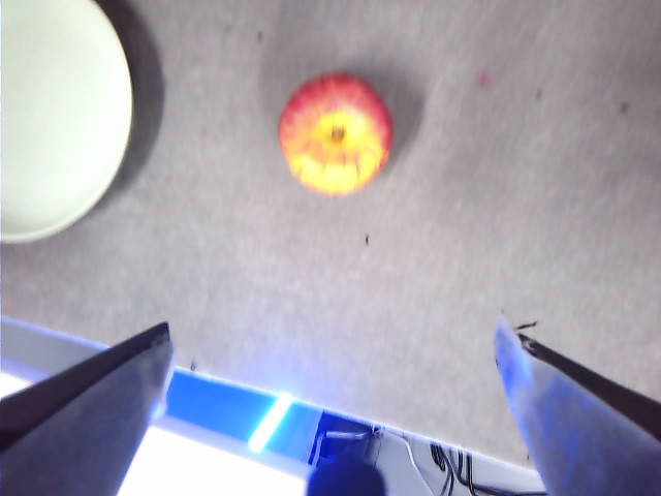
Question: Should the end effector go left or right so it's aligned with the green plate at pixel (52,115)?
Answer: Left.

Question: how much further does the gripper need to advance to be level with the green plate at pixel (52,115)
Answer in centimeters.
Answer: About 25.6 centimeters.

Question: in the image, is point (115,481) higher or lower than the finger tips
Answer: Lower.

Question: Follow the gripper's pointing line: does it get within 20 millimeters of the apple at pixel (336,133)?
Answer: No.

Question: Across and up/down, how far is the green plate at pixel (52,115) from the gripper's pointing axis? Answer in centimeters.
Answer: Left: 21.9 centimeters, up: 3.7 centimeters.

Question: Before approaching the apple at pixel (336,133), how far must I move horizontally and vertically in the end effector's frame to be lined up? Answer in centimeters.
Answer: Left: 0.1 centimeters, up: 3.6 centimeters.

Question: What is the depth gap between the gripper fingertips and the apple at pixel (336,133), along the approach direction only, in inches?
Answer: About 6.3 inches.

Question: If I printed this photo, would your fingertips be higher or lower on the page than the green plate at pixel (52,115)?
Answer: Lower.

